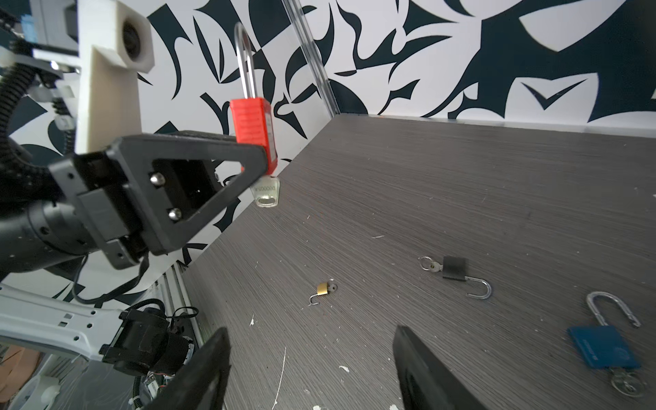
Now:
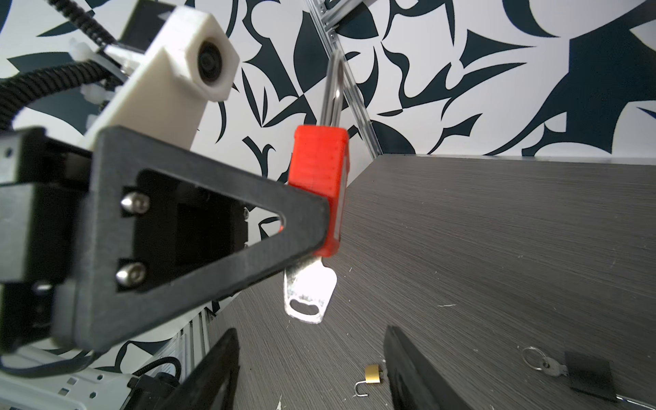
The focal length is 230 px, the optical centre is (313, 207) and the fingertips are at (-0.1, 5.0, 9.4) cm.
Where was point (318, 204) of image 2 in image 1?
[258, 150]
